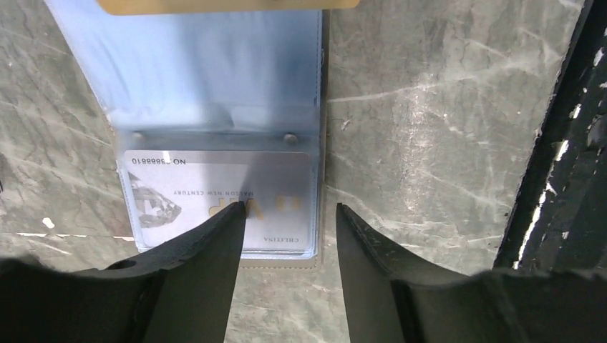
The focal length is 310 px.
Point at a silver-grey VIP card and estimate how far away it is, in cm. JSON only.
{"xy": [186, 184], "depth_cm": 14.6}
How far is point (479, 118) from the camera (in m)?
0.140
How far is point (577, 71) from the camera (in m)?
0.130
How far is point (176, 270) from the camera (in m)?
0.068
